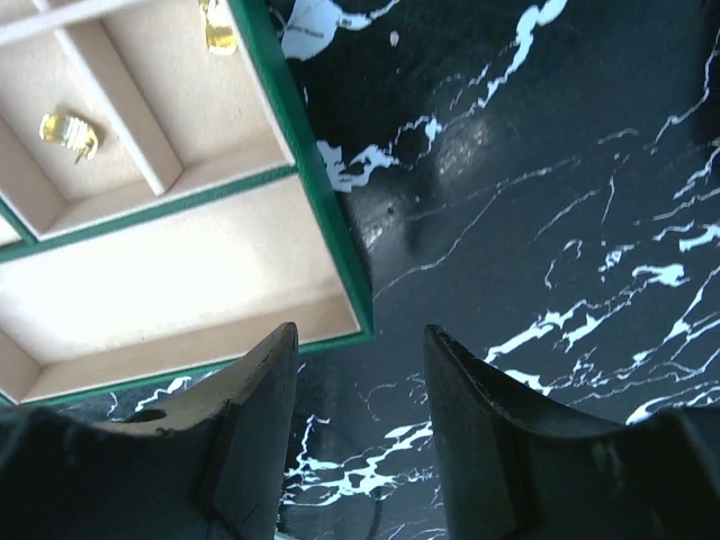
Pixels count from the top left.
Give the gold stud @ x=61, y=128's location relative to the fingertip point as (x, y, z) in inches; axes follow the camera with x right, y down, z forward.
Answer: (-3.3, -2.4, -1.0)
